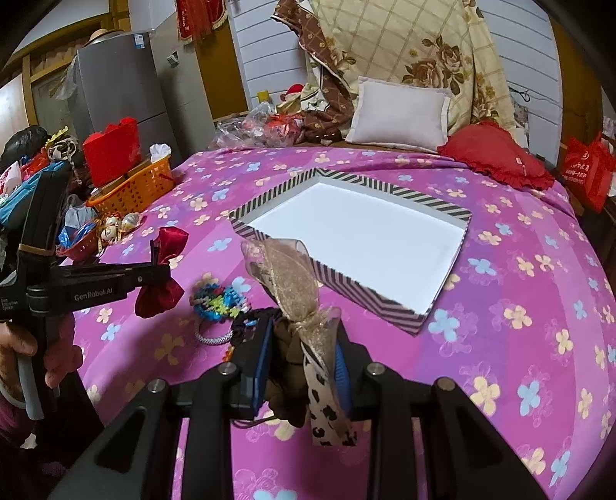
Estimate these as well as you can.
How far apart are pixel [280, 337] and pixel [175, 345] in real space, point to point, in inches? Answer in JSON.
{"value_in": 7.7}

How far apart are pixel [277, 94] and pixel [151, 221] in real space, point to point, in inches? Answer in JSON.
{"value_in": 40.7}

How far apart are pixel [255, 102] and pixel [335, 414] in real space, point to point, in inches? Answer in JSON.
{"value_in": 59.5}

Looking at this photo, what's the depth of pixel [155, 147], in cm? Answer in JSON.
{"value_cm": 62.9}

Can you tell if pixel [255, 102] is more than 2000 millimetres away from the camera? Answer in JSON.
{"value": false}

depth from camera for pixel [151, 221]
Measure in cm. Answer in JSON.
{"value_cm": 52.4}

